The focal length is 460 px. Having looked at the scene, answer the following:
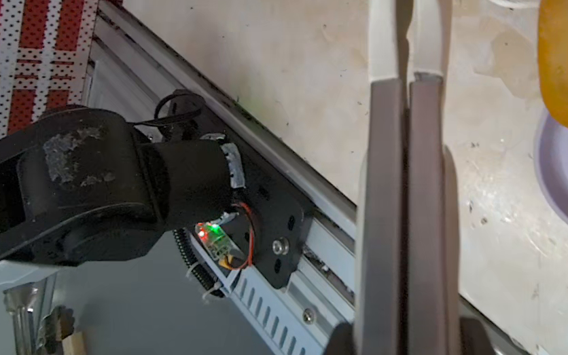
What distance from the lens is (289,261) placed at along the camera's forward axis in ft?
1.15

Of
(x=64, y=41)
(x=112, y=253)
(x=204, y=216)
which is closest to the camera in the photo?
(x=112, y=253)

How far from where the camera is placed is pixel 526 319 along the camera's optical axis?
0.746 feet

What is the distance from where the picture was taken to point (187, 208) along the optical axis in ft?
1.19

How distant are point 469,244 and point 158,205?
0.21 metres

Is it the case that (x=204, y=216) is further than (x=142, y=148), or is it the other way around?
(x=204, y=216)

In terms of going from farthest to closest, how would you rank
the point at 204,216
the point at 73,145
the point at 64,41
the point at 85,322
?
1. the point at 85,322
2. the point at 64,41
3. the point at 204,216
4. the point at 73,145

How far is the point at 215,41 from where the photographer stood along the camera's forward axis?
41.8 cm

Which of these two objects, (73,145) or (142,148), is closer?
(73,145)

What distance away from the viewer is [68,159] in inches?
12.08

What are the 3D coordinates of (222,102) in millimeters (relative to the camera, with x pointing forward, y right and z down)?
(414, -49, -63)

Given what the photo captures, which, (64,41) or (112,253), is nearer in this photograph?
(112,253)

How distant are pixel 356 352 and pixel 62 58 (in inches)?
24.36

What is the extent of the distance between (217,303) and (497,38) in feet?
1.06

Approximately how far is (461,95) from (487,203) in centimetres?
5.8

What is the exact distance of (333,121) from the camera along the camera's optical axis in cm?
31.9

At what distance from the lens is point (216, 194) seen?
0.38m

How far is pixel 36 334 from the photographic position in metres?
0.73

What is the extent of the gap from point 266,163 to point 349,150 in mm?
82

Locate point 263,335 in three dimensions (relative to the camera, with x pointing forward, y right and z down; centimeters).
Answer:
(39.3, -0.9, 11.2)

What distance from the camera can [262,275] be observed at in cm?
38.8

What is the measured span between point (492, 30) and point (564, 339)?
0.15 m

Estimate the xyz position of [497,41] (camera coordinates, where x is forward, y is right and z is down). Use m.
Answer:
(0.218, 0.112, -0.067)
